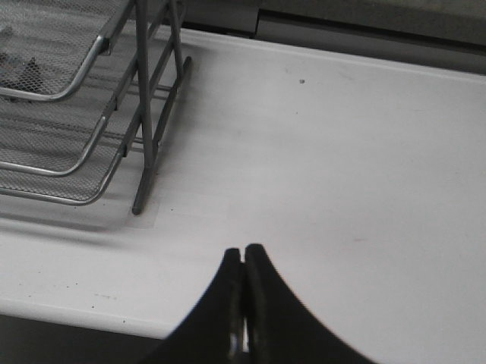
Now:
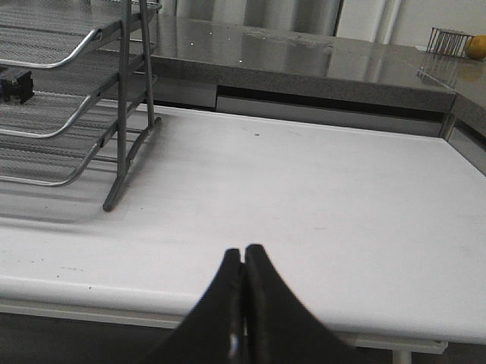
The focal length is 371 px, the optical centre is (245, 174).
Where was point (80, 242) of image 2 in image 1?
[112, 259]
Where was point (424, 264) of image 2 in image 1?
[470, 299]
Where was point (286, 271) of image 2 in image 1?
[320, 305]
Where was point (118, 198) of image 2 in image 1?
[147, 195]
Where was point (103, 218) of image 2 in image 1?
[133, 223]
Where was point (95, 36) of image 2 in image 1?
[101, 48]
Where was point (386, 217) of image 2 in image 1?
[439, 224]
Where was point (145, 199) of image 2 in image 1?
[175, 193]
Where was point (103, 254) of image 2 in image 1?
[135, 277]
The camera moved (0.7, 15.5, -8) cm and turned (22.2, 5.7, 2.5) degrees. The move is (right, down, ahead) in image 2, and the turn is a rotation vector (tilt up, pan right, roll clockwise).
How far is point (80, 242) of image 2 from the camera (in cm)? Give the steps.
In image 1: (112, 259)
Lens distortion: small
Corrected for the turn = (112, 259) rotated by (-22.2, -5.7, -2.5) degrees = (45, 453)
Disparity in y = 453 − 242 = 211 px
Pixels from centre = 453 − 174 = 279 px
Depth = (focal length × move down − pixels from centre × move ahead) ÷ disparity = (371 × 15.5 − 279 × (-8)) ÷ 211 = (5750.5 − (-2232)) ÷ 211 = 7982.5 ÷ 211 = 37.8 cm
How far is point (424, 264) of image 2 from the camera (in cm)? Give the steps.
In image 1: (470, 299)
Lens distortion: small
Corrected for the turn = (470, 299) rotated by (-22.2, -5.7, -2.5) degrees = (476, 466)
Disparity in y = 466 − 264 = 202 px
Pixels from centre = 466 − 174 = 292 px
Depth = (focal length × move down − pixels from centre × move ahead) ÷ disparity = (371 × 15.5 − 292 × (-8)) ÷ 202 = (5750.5 − (-2336)) ÷ 202 = 8086.5 ÷ 202 = 40.0 cm
